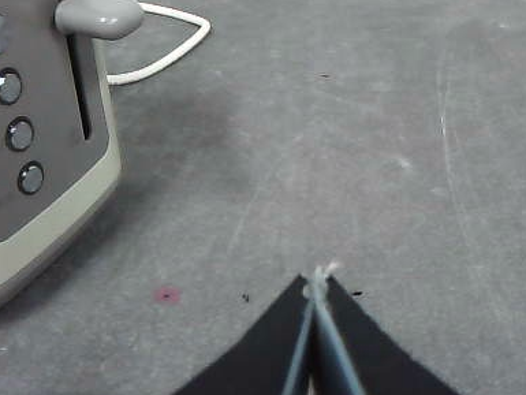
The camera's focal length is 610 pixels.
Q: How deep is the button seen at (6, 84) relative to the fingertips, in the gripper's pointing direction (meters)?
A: about 0.111 metres
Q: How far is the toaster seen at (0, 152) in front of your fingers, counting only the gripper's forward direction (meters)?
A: about 0.105 metres
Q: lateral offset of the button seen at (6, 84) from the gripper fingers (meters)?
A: 0.118 metres to the left
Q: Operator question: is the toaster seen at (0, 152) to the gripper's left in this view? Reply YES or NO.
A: YES
